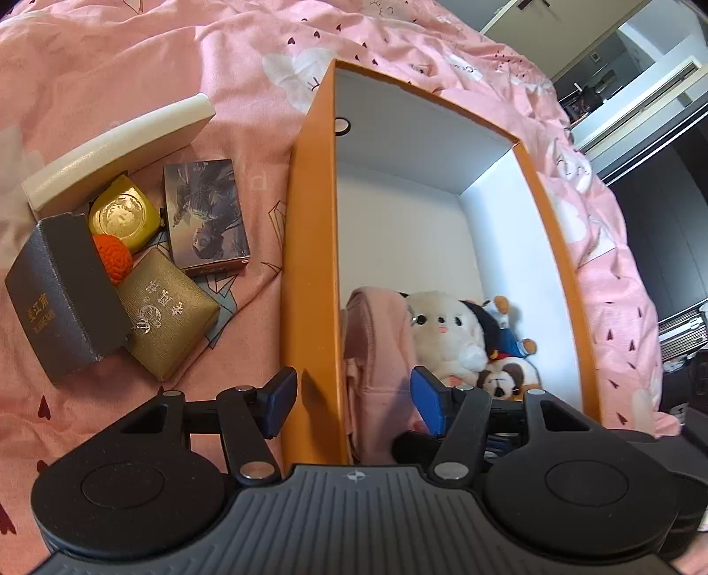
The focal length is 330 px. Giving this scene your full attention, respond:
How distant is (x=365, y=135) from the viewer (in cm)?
29.5

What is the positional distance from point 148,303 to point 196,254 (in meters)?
0.056

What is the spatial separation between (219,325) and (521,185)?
312 millimetres

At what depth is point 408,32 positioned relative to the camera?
0.614 meters

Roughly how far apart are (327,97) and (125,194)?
160 millimetres

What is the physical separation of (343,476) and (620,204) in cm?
216.5

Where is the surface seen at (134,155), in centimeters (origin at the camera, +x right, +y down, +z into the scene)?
(-15.5, -9.9, 17.8)

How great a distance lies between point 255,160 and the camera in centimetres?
26.8

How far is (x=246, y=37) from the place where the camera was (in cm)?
28.8

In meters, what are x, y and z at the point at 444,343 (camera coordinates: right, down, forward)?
(0.060, 0.032, 0.218)

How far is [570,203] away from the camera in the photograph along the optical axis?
388 mm

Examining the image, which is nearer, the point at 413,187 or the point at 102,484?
the point at 102,484

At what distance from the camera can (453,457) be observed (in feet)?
0.209

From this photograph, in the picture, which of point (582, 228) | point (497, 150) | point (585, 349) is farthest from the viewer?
point (582, 228)

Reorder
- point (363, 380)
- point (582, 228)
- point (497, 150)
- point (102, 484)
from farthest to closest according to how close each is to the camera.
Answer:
point (582, 228), point (497, 150), point (363, 380), point (102, 484)

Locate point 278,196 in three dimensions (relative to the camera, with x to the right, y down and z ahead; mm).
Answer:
(-68, -89, 276)

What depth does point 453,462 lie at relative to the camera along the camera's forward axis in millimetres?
62

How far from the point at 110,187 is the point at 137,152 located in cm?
3.3

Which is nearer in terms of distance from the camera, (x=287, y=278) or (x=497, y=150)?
(x=287, y=278)

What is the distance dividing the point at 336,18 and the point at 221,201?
1.518ft

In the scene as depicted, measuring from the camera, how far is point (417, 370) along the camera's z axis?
138 millimetres

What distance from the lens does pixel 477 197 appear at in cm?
36.3

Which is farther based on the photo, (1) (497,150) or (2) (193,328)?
(1) (497,150)
